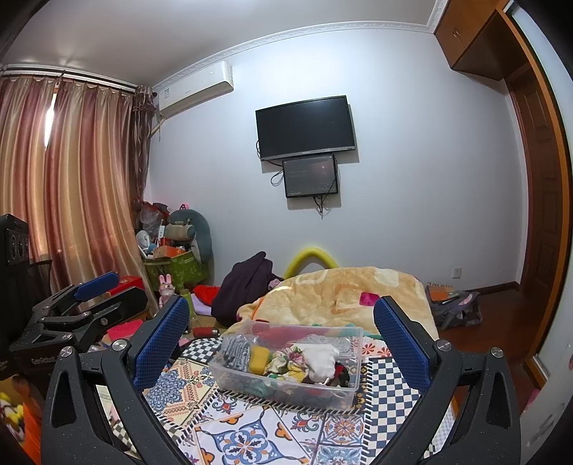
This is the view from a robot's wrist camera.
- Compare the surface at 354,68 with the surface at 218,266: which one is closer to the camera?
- That would be the surface at 354,68.
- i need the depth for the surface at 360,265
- Somewhere near 1.67 m.
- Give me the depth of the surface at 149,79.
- About 1.64 m.
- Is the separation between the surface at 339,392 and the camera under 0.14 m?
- No.
